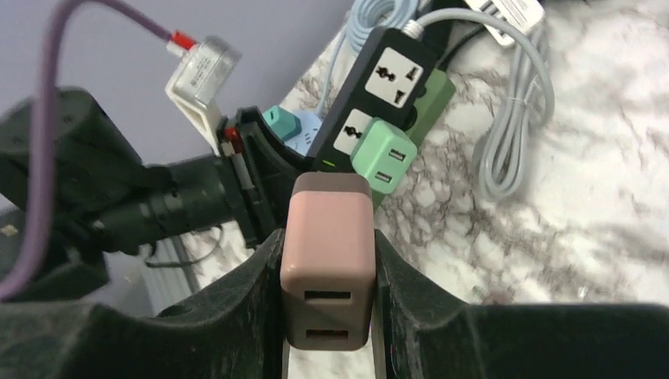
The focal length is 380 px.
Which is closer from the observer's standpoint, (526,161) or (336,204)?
(336,204)

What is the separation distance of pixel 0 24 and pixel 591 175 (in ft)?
2.030

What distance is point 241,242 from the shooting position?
1.875ft

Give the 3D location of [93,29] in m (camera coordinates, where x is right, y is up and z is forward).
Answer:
(-0.288, 0.191, 0.450)

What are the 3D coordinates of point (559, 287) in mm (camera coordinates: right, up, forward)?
(200, -86, 324)

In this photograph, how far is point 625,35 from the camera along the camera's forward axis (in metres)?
0.344

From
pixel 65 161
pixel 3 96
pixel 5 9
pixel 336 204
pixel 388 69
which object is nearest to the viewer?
pixel 336 204

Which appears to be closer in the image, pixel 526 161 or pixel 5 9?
pixel 526 161

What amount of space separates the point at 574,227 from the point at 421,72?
201mm

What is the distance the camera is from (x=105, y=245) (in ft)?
0.910

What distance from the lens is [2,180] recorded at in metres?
0.215

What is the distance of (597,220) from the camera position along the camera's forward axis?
0.320 metres

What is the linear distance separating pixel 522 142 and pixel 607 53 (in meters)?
0.115

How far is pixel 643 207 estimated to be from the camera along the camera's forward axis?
0.304m

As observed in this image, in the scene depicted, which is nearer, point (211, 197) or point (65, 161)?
point (65, 161)

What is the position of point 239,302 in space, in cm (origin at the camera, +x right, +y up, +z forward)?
(-1.9, -2.3, 7.6)

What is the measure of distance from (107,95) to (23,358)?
56.7 cm

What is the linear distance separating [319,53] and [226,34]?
0.159m

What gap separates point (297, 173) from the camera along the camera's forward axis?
0.897 feet

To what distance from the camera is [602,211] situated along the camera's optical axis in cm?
32.0

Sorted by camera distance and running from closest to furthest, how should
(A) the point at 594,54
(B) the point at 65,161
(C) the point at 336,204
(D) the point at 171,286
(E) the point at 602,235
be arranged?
1. (C) the point at 336,204
2. (B) the point at 65,161
3. (E) the point at 602,235
4. (A) the point at 594,54
5. (D) the point at 171,286

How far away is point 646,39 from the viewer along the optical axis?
334mm

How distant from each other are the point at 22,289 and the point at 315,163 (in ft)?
0.691
